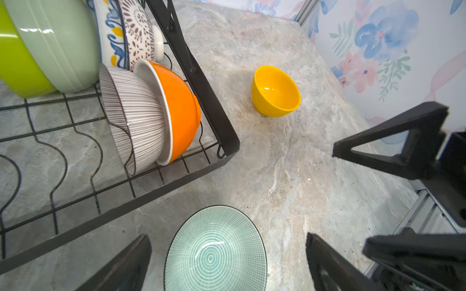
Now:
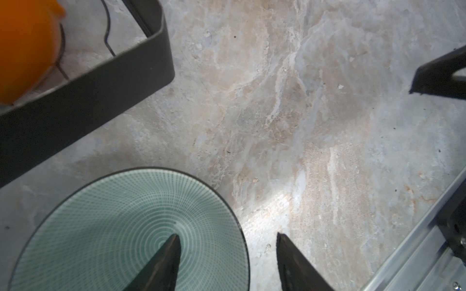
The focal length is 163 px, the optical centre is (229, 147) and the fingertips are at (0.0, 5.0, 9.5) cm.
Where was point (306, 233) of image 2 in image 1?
[291, 270]
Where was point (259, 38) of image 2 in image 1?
[266, 146]
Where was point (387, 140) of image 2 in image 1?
[337, 216]
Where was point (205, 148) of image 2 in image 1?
[235, 202]
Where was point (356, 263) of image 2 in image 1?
out of view
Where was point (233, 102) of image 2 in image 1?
[251, 178]
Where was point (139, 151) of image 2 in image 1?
[200, 197]
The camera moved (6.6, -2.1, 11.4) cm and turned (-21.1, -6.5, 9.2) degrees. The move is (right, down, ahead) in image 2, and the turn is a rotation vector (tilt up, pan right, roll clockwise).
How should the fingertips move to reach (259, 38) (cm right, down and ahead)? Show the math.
Same point in image 1: (266, 146)
Lens distortion: small, but non-square pixels can throw off triangulation
Estimated depth ≈ 17.5 cm
Right of the camera ≈ 3.3 cm
Down from the camera ≈ -11.0 cm
Offset = (right, down, depth) − fingertips = (3.3, -11.0, 17.5) − (0.0, 5.0, 9.5) = (3.3, -16.0, 8.0) cm
Between the fingers? no
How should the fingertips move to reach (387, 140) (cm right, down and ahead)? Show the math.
Same point in image 1: (337, 216)
Lens distortion: small
With the camera's turn undone = (337, 216) rotated by (21.1, 6.5, -9.2) degrees = (363, 136)
Disparity in x = 363 − 387 = -24 px
Pixels from centre = 363 − 229 = 134 px
Depth = (focal length × move right − pixels from centre × move ahead) ÷ disparity = (163 × 6.6 − 134 × 11.4) ÷ (-24) = (1075.8 − 1527.6) ÷ (-24) = -451.8 ÷ (-24) = 18.8 cm
Right of the camera = (x − centre x) × depth ÷ focal length = (387 − 229) × 18.8 ÷ 163 = 18.2 cm
Down from the camera = (y − centre y) × depth ÷ focal length = (140 − 147) × 18.8 ÷ 163 = -0.8 cm
Offset = (right, down, depth) − fingertips = (18.2, -0.8, 18.8) − (0.0, 5.0, 9.5) = (18.2, -5.8, 9.3) cm
Between the fingers? no
